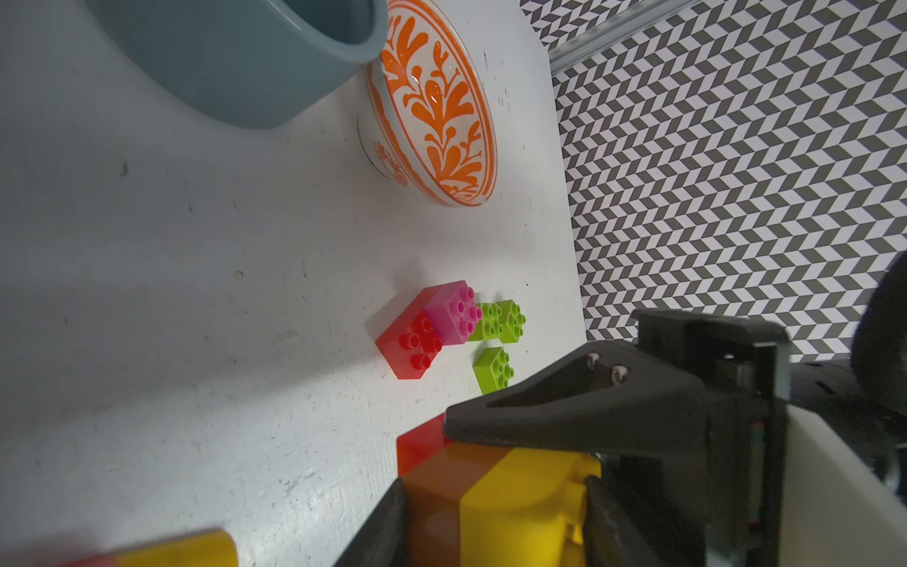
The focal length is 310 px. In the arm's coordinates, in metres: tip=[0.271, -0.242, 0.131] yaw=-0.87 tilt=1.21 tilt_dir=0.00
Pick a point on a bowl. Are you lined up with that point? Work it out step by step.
Bowl: pixel (442, 112)
Going straight down, the gripper lands at: (278, 461)
Error right in the picture ≈ 0.056 m
Error up in the picture ≈ 0.231 m
Picture right, in the arm's axes = (cos(yaw), sin(yaw)) = (cos(-0.87), sin(-0.87)) = (0.645, -0.764)
Picture up, in the arm's axes = (-sin(yaw), cos(yaw)) = (0.764, 0.645)
Move = error right · picture right + error up · picture up = 0.056 · (0.645, -0.764) + 0.231 · (0.764, 0.645) = (0.213, 0.106) m
New position = tip + move = (0.271, -0.242) + (0.213, 0.106) = (0.484, -0.136) m
Length of the move = √(0.213² + 0.106²) = 0.238 m
Lined up (within 0.02 m)? 0.238 ≥ 0.02, so no
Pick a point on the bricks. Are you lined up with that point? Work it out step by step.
Bricks: pixel (412, 343)
Going straight down, the gripper lands at: (278, 461)
Error right in the picture ≈ 0.059 m
Error up in the picture ≈ 0.061 m
Picture right, in the arm's axes = (cos(yaw), sin(yaw)) = (cos(-0.87), sin(-0.87)) = (0.645, -0.764)
Picture up, in the arm's axes = (-sin(yaw), cos(yaw)) = (0.764, 0.645)
Move = error right · picture right + error up · picture up = 0.059 · (0.645, -0.764) + 0.061 · (0.764, 0.645) = (0.085, -0.006) m
New position = tip + move = (0.271, -0.242) + (0.085, -0.006) = (0.356, -0.248) m
Length of the move = √(0.085² + (-0.006)²) = 0.085 m
Lined up (within 0.02 m)? 0.085 ≥ 0.02, so no
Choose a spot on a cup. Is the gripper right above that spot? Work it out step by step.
Cup: pixel (235, 60)
Going straight down, the gripper lands at: (278, 461)
Error right in the picture ≈ -0.067 m
Error up in the picture ≈ 0.128 m
Picture right, in the arm's axes = (cos(yaw), sin(yaw)) = (cos(-0.87), sin(-0.87)) = (0.645, -0.764)
Picture up, in the arm's axes = (-sin(yaw), cos(yaw)) = (0.764, 0.645)
Move = error right · picture right + error up · picture up = -0.067 · (0.645, -0.764) + 0.128 · (0.764, 0.645) = (0.055, 0.134) m
New position = tip + move = (0.271, -0.242) + (0.055, 0.134) = (0.326, -0.108) m
Length of the move = √(0.055² + 0.134²) = 0.145 m
Lined up (within 0.02 m)? 0.145 ≥ 0.02, so no
